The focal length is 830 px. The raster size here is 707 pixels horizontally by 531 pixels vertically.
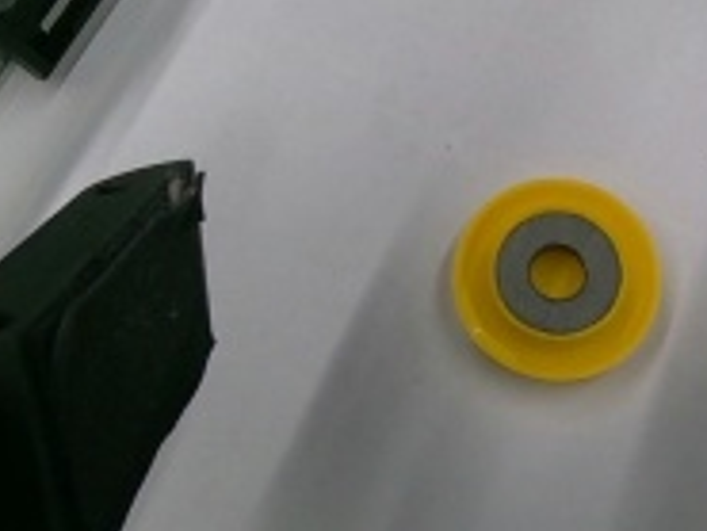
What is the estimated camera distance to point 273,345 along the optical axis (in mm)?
128

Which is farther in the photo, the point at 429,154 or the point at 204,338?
the point at 429,154

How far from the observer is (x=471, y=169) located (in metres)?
0.13

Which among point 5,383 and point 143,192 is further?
point 143,192

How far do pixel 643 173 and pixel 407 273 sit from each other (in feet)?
0.13

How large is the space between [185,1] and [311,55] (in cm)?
2.6

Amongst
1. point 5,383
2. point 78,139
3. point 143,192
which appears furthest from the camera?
point 78,139

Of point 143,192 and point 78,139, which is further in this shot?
point 78,139

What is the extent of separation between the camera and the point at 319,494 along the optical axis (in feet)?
0.40

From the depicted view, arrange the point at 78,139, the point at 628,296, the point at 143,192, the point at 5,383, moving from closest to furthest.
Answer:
the point at 5,383 < the point at 143,192 < the point at 628,296 < the point at 78,139

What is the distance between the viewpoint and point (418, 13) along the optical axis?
13.9 centimetres

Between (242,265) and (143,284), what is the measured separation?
4.7 centimetres

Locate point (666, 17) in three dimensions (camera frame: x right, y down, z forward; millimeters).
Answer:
(52, -41, 130)

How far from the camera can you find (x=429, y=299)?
0.411 feet

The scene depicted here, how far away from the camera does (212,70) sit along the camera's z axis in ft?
0.47

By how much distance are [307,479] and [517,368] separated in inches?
1.33

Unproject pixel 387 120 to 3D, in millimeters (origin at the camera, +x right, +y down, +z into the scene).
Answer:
(6, -24, 135)

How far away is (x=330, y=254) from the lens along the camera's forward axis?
0.13 metres

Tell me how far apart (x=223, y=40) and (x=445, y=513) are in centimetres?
8.6

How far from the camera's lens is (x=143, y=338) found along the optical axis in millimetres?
87

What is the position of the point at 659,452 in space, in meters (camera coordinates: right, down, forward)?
(0.043, 0.026, 0.113)

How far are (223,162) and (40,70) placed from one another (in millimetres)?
33

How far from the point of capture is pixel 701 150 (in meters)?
0.12
